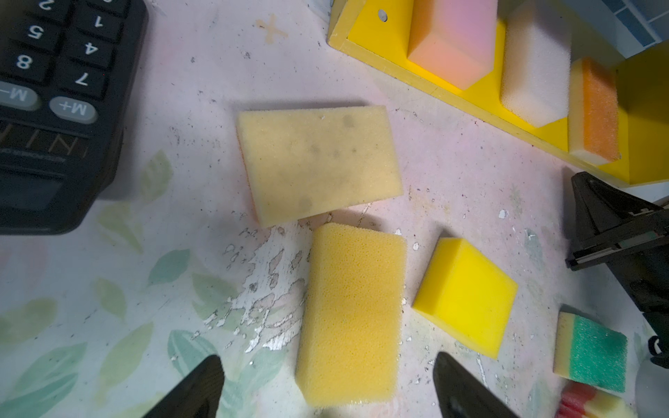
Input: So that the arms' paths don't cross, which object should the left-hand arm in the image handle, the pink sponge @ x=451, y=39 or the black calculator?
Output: the black calculator
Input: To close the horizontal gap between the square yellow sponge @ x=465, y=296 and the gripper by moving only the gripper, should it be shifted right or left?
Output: right
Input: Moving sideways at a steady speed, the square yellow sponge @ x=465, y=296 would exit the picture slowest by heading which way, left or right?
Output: left
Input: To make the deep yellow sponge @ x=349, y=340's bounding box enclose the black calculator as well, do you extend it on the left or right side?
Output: left
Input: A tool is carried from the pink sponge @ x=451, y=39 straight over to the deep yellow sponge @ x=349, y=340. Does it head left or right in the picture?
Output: left
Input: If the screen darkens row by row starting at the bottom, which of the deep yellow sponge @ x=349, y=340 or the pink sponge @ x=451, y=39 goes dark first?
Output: the deep yellow sponge
